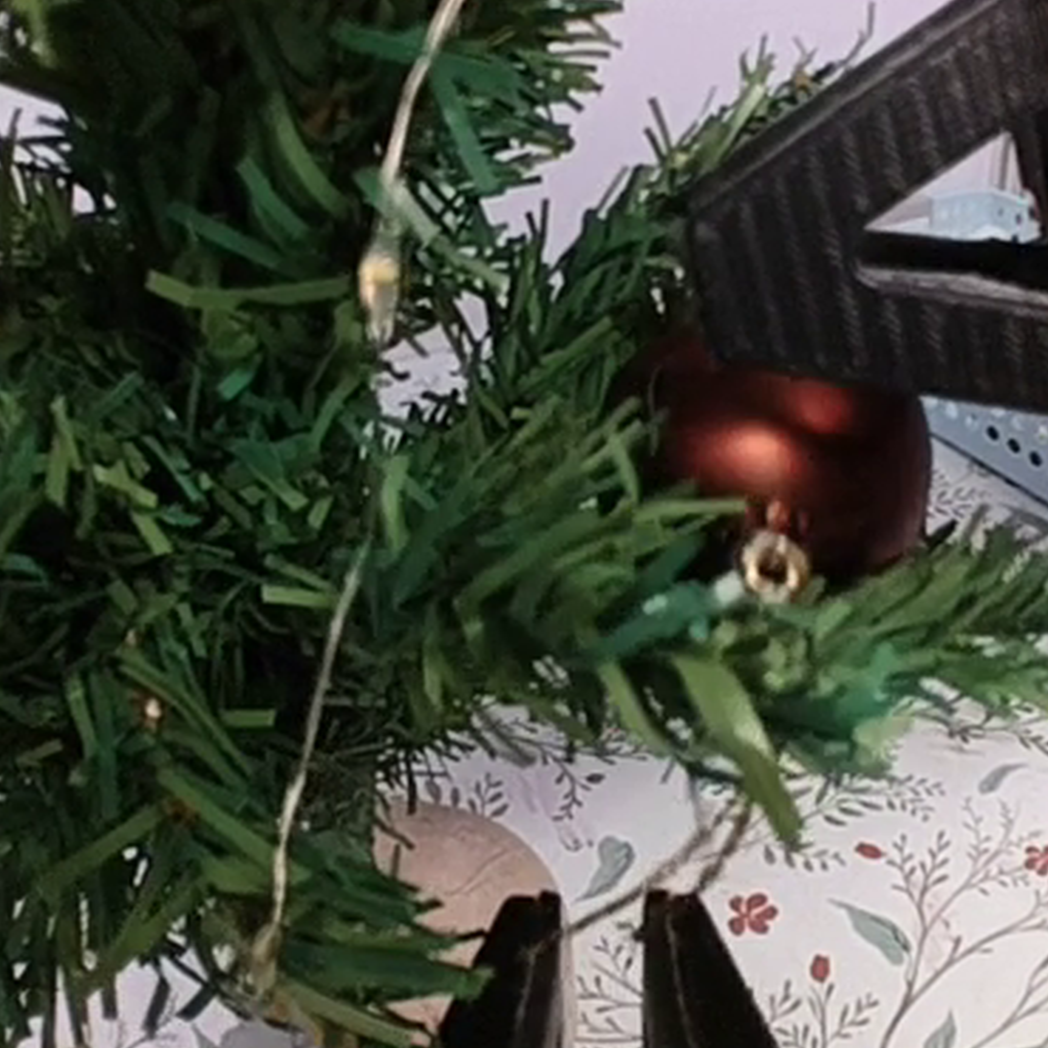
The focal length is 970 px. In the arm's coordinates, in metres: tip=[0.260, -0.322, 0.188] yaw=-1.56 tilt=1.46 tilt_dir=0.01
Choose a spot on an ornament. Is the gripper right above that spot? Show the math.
Ornament: pixel (825, 463)
Spot straight below the gripper: (603, 931)
Gap right in the picture ≈ 0.024 m
Gap up in the picture ≈ 0.037 m
Picture right, in the arm's axes = (cos(yaw), sin(yaw)) = (cos(-1.56), sin(-1.56)) = (0.011, -1.000)
Picture up, in the arm's axes = (-sin(yaw), cos(yaw)) = (1.000, 0.011)
Move = gap right × picture right + gap up × picture up = 0.024 × (0.011, -1.000) + 0.037 × (1.000, 0.011) = (0.037, -0.024) m
Goal = tip + move = (0.260, -0.322) + (0.037, -0.024) = (0.297, -0.346) m
Distance to move = √(0.037² + (-0.024)²) = 0.044 m
Lined up (within 0.02 m)? 0.044 ≥ 0.02, so no
